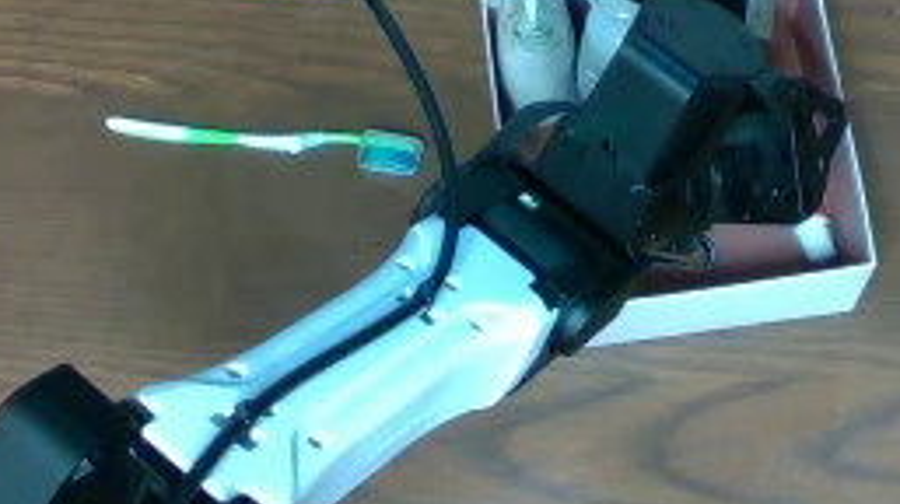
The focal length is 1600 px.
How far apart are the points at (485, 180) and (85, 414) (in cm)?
21.8
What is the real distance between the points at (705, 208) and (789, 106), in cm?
6.2
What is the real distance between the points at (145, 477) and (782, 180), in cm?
36.6
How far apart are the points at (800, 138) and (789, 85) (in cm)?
3.8
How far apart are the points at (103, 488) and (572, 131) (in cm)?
24.7
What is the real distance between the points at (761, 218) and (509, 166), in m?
0.147
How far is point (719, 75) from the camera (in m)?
0.629
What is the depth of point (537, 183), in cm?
66.7
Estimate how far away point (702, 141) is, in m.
0.654
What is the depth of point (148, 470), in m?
0.464
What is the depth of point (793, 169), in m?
0.738
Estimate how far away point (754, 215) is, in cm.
75.8
